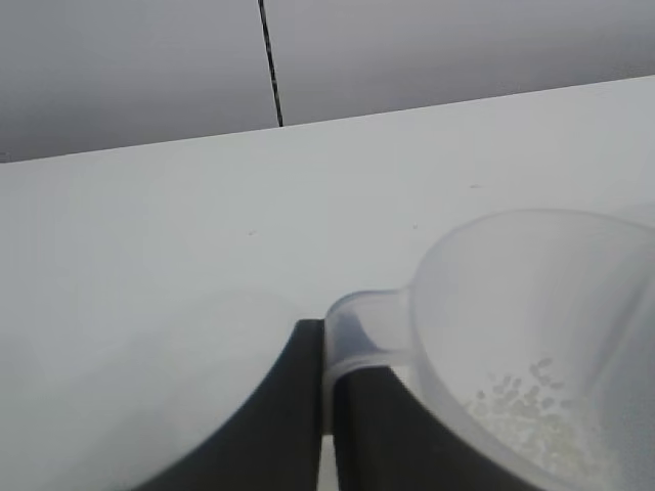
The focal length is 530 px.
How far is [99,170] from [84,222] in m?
0.064

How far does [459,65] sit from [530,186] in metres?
0.184

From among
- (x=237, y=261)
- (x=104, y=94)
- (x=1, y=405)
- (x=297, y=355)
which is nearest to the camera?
(x=297, y=355)

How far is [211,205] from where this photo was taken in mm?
355

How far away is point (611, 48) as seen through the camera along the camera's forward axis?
49.1 centimetres

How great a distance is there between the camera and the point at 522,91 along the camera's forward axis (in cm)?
50.7

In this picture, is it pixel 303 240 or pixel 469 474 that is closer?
pixel 469 474

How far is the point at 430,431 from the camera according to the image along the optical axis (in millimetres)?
75

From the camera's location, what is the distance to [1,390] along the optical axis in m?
0.256

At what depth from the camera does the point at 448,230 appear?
0.317m

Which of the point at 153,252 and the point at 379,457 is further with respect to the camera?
the point at 153,252

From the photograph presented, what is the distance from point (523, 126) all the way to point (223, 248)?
0.794 feet

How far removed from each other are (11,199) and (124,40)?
15.2 centimetres

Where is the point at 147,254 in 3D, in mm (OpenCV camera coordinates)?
(-113, 14, 323)

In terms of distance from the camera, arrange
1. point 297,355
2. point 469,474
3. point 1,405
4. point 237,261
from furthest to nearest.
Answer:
point 237,261 → point 1,405 → point 297,355 → point 469,474

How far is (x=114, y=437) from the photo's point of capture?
23.3cm

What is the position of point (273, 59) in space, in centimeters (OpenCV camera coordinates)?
(-5.2, -14.7, 45.4)

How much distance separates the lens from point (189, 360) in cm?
26.0

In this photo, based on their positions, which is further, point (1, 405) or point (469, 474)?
point (1, 405)

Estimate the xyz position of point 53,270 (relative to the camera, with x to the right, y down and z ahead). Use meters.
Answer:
(-0.167, 0.023, 0.318)

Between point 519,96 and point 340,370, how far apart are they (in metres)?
0.398

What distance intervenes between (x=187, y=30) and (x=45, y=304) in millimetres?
245

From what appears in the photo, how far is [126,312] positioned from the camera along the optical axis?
0.288 m
